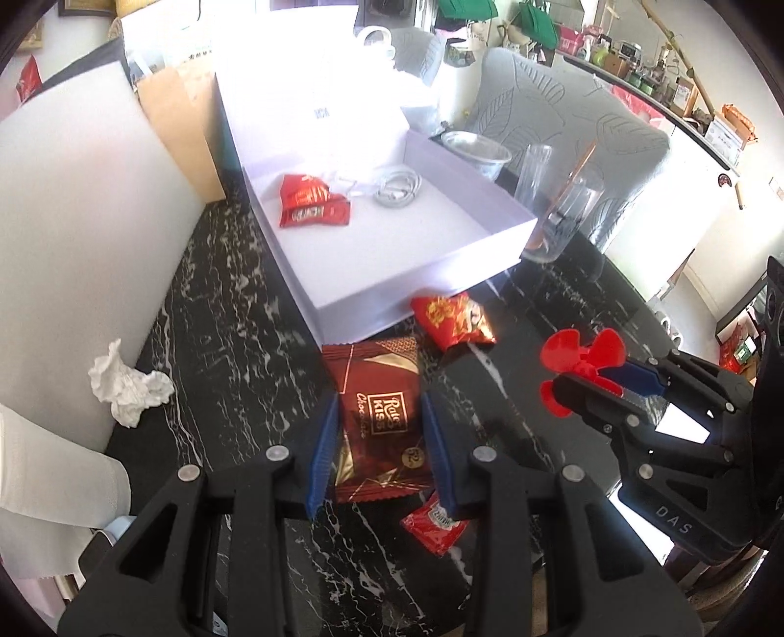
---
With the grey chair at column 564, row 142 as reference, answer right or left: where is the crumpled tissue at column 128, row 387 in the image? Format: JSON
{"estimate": "left"}
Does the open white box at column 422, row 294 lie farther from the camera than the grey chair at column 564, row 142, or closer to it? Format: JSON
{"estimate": "closer"}
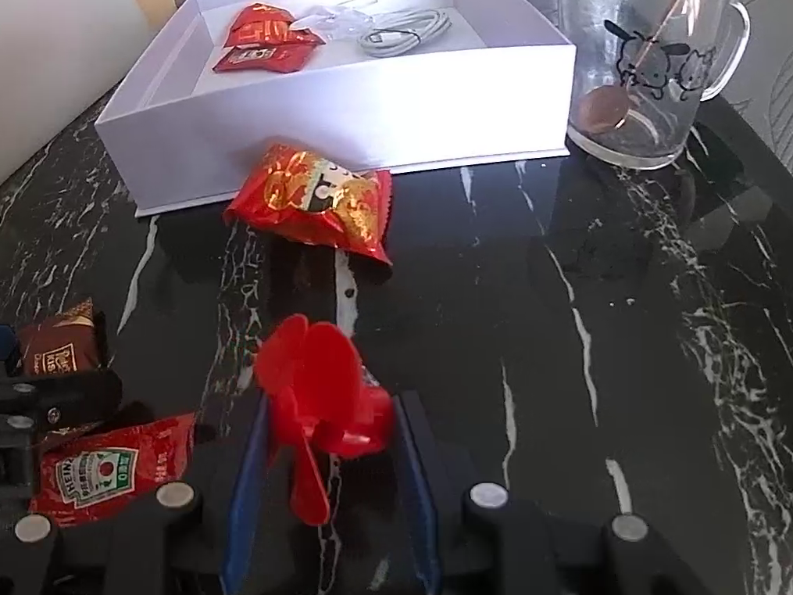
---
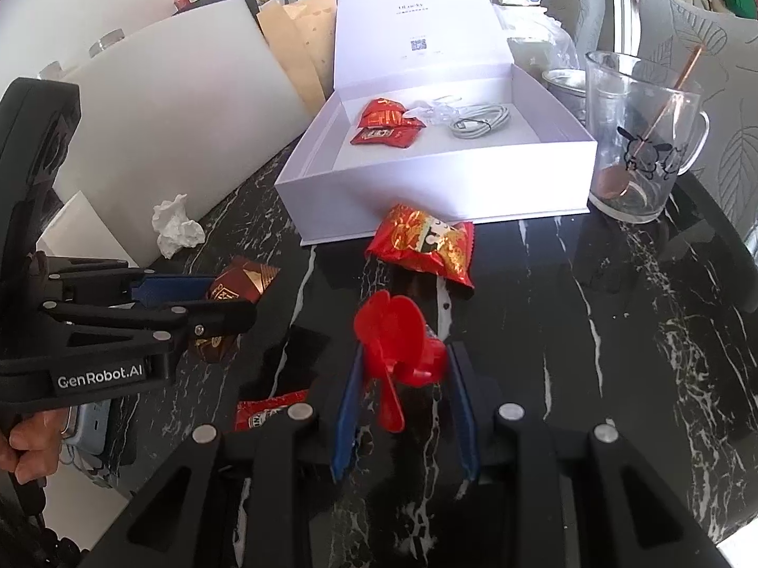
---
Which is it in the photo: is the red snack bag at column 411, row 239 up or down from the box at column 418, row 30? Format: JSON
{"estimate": "down"}
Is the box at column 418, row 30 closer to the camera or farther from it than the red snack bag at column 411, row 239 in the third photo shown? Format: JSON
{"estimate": "farther"}
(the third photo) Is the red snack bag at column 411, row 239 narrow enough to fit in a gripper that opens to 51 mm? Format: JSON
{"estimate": true}
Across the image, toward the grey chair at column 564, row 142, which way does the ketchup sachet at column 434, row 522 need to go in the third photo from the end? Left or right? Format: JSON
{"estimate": "right"}
